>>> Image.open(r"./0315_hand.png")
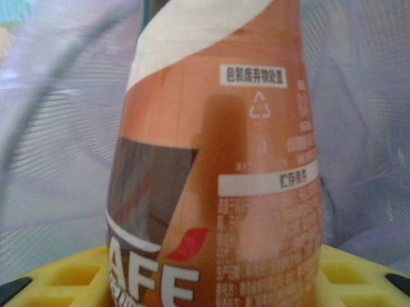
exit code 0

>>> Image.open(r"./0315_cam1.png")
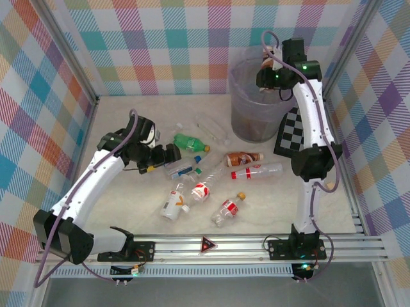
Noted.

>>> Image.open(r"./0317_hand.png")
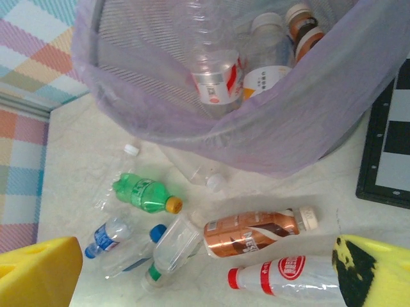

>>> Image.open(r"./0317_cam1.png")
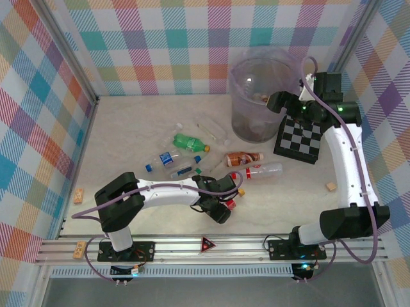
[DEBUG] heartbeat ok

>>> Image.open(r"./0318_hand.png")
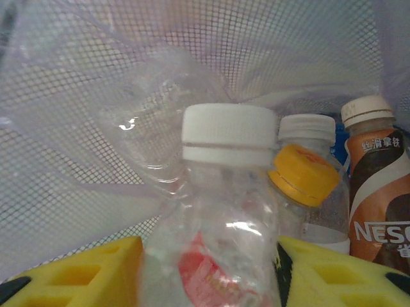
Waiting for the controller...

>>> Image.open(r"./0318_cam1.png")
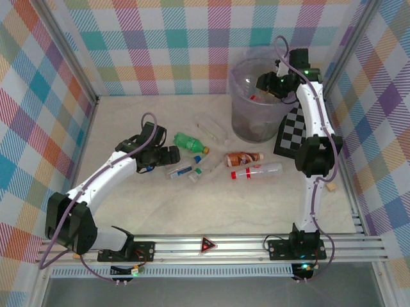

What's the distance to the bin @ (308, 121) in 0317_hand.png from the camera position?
~0.145 m
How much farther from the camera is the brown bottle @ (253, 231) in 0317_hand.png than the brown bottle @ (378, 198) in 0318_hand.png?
0.191 m
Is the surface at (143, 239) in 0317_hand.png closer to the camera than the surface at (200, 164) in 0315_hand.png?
no
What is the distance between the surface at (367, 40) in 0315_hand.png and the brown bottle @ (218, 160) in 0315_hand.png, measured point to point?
~0.141 m
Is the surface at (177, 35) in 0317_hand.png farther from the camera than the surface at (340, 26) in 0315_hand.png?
yes
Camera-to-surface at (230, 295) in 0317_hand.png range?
~0.407 m
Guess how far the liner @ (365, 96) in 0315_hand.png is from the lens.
~0.164 m
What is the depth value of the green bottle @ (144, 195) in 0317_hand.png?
~0.468 m
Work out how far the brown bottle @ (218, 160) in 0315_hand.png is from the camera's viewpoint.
~0.049 m
